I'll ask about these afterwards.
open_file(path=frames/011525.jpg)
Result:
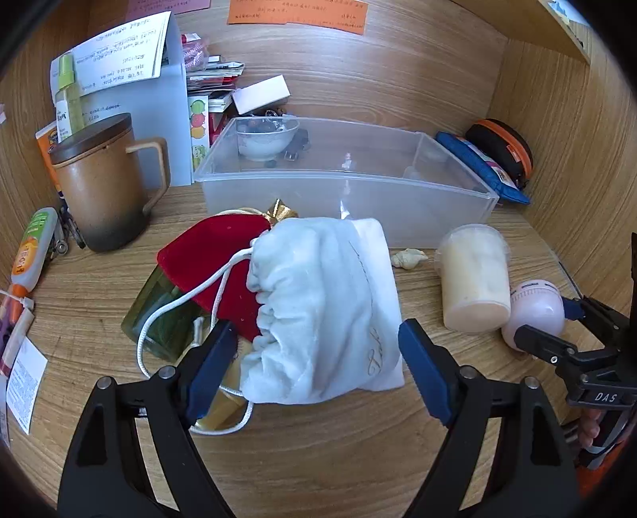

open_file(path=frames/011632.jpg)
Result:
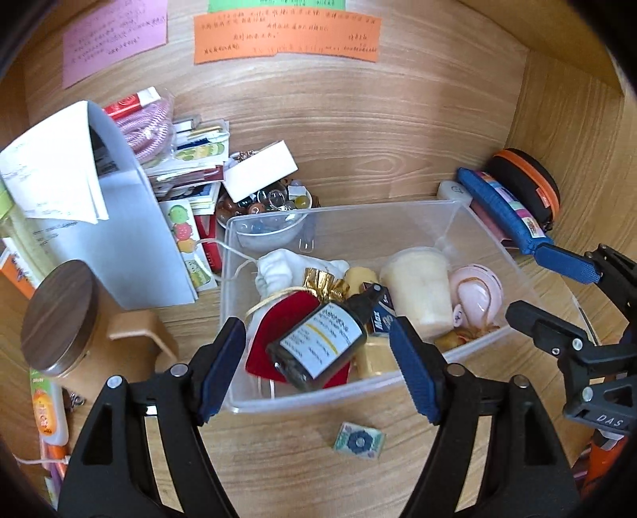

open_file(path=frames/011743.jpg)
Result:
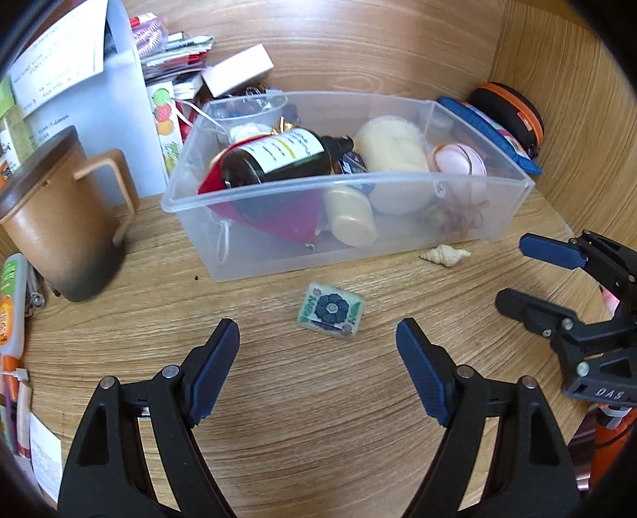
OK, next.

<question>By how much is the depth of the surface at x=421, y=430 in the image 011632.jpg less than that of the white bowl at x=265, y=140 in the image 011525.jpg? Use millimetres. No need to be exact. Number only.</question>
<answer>121</answer>
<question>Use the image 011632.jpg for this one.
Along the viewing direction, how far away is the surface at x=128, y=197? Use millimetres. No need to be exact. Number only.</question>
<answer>135</answer>
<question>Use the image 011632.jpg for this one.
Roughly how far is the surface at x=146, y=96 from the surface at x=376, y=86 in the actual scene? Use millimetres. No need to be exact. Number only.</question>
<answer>258</answer>
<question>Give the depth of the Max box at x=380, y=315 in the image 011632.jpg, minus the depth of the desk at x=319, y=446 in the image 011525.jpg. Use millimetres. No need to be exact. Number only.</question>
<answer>75</answer>
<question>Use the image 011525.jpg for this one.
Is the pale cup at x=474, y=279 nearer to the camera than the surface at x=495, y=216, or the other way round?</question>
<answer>pale cup at x=474, y=279</answer>
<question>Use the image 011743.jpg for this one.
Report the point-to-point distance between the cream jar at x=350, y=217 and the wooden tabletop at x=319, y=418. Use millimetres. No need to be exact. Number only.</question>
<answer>109</answer>
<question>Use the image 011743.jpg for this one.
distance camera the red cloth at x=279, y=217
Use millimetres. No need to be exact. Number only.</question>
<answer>117</answer>
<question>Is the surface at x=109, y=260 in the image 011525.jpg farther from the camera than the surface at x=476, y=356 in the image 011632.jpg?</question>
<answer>no</answer>
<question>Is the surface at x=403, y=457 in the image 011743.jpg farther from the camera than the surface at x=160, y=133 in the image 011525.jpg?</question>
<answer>no</answer>
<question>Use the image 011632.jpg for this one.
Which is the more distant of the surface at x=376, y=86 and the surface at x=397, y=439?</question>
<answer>surface at x=376, y=86</answer>
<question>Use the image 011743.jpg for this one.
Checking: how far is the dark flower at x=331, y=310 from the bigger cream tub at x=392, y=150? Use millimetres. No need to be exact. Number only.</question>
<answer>122</answer>
